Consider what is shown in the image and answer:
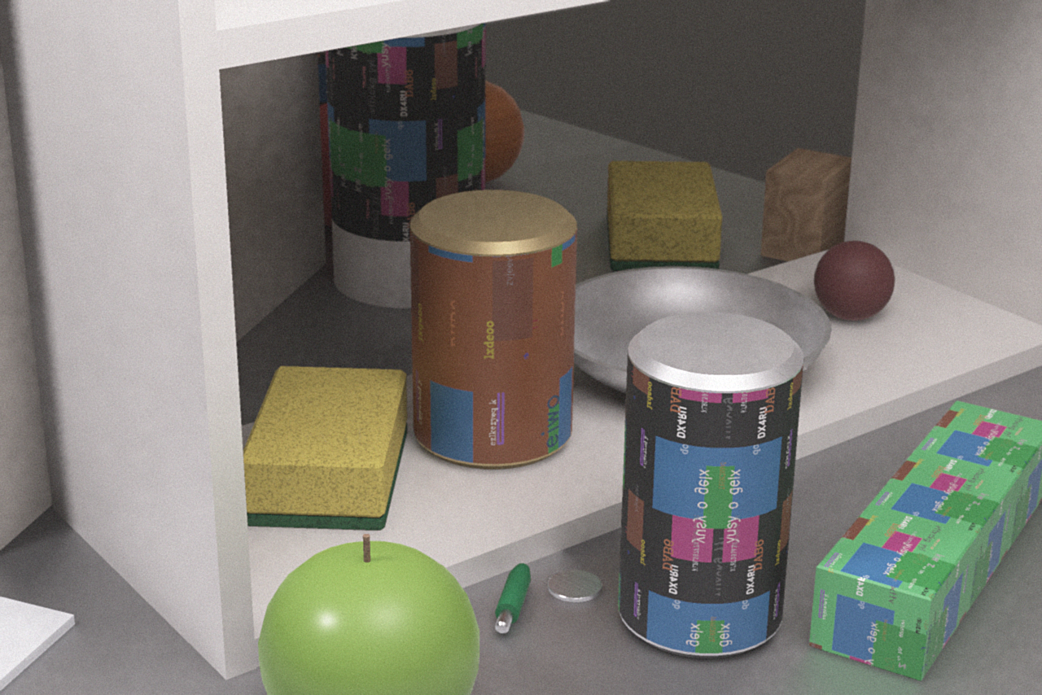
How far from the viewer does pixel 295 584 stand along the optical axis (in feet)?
2.050

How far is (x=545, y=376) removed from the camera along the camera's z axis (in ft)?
2.616

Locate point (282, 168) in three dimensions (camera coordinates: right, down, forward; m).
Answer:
(-0.132, -0.099, 0.992)

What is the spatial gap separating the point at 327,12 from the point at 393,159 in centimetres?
36.3

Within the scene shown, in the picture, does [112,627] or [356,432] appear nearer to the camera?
[112,627]

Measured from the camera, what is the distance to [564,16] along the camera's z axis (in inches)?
203.41

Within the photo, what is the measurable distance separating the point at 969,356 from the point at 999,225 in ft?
0.288

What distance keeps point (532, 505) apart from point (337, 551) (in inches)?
6.41

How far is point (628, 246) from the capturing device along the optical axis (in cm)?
105.6

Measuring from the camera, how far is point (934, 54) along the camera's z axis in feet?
3.210

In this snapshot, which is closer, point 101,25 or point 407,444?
point 101,25

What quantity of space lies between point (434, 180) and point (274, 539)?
0.291 metres

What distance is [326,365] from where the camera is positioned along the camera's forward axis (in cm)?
94.1

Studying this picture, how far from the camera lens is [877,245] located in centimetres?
104.9

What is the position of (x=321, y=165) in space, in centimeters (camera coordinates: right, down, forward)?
(-11.9, -10.9, 107.9)

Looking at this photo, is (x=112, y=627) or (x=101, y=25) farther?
(x=112, y=627)

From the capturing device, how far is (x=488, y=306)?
774mm
